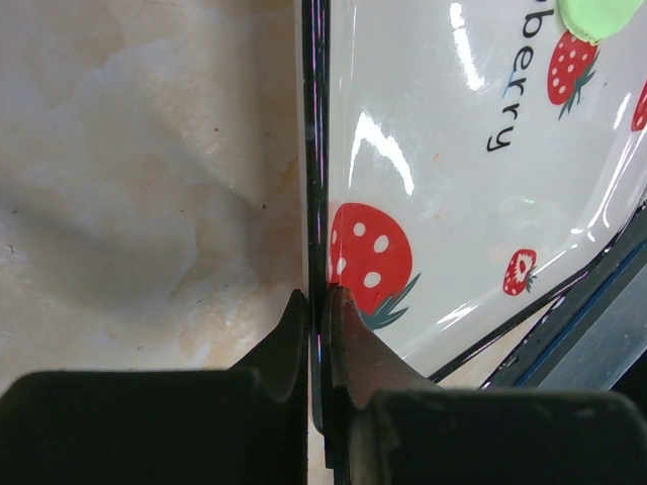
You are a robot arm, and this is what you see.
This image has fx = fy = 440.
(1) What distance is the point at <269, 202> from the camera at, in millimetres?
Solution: It's about 136 mm away.
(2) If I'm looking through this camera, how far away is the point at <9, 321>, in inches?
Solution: 4.3 in from the camera.
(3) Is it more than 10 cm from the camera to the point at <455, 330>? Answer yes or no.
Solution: yes
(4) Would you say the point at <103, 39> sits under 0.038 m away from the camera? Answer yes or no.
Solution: no
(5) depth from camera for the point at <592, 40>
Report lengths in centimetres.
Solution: That's 16.9 cm.
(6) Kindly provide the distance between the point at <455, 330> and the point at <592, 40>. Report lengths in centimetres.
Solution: Looks like 15.5 cm.
